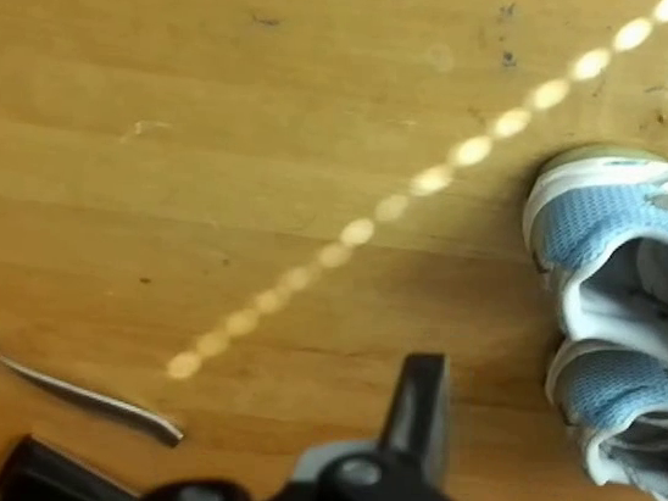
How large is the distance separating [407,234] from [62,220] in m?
0.21

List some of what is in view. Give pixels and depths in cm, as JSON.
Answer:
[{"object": "spoon", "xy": [20, 369], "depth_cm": 62.8}]

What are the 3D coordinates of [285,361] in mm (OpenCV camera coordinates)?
(-30, 73, 603)

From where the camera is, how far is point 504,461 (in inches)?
24.17

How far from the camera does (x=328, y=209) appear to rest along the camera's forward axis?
545 millimetres

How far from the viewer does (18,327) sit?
0.62m

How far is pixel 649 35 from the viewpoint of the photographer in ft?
1.50

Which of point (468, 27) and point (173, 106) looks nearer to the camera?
point (468, 27)

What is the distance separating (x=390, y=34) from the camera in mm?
488

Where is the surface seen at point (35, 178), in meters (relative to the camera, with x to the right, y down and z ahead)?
(-0.169, -0.041, 0.570)

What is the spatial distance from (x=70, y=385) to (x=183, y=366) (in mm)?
76

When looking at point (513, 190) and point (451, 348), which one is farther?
point (451, 348)

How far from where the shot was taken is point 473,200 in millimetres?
525

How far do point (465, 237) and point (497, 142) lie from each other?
2.54 inches

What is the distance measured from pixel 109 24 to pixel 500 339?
11.36 inches

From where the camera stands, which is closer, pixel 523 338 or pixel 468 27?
pixel 468 27

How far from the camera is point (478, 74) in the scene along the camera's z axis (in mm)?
488

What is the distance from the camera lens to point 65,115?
547 millimetres
